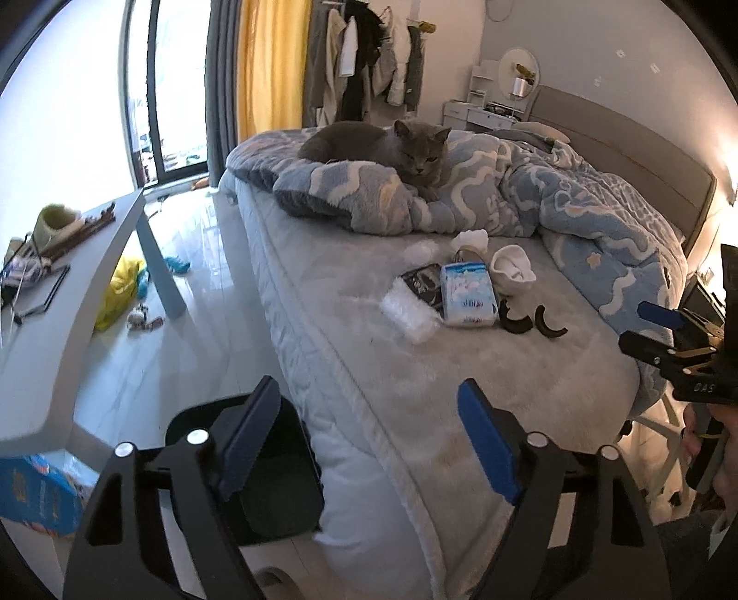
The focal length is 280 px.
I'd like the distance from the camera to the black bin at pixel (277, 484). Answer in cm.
45.9 centimetres

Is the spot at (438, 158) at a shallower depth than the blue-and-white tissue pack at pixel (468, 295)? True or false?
False

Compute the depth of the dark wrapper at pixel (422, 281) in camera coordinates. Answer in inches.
12.0 inches

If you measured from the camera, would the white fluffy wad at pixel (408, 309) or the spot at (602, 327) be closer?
The white fluffy wad at pixel (408, 309)

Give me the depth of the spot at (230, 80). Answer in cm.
118.9 centimetres

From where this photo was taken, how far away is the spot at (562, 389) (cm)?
23.5 centimetres

